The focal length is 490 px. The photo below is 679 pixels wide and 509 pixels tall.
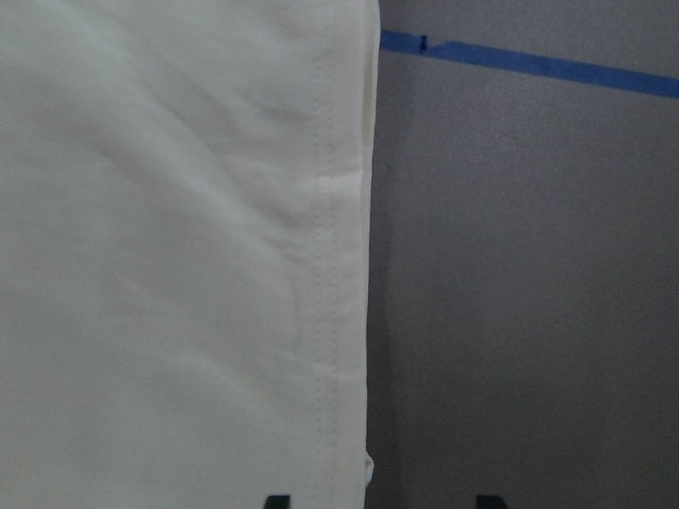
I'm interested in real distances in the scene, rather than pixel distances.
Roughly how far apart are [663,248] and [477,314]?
85 millimetres

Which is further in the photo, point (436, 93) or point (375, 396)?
point (436, 93)

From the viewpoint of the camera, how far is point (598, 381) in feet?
0.633

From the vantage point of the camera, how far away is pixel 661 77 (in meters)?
0.222

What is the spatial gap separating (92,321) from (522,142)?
0.630ft

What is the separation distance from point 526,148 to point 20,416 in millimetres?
229

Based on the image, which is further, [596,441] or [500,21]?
[500,21]

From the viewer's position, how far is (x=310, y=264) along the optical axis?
0.194 meters

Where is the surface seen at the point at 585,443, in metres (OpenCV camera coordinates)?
(0.094, 0.073, 0.188)

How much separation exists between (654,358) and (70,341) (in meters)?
0.229

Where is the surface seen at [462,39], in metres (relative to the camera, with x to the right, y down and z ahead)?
(0.055, -0.097, 0.224)

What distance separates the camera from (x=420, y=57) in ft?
0.726

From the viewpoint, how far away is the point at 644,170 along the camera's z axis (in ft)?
0.696

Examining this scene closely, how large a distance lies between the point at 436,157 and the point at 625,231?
0.279 ft

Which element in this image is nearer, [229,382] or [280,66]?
[229,382]

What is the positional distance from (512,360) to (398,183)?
0.279ft

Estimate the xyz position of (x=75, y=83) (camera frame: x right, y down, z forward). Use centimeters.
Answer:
(-11.4, -7.3, 21.1)

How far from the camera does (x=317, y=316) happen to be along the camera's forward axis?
18.9 cm

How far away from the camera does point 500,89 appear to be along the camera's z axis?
21.9 centimetres

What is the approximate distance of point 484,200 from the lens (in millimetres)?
207

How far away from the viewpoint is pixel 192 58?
214mm
